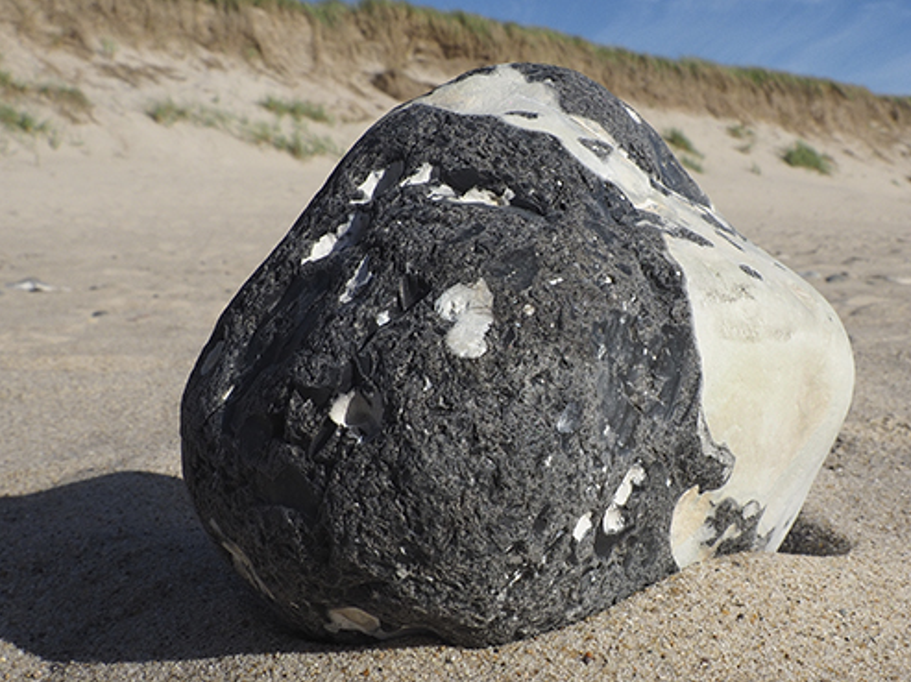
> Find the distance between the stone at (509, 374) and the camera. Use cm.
Close to 18.1 centimeters.
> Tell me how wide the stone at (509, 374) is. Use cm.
Looks like 10.5 centimeters.
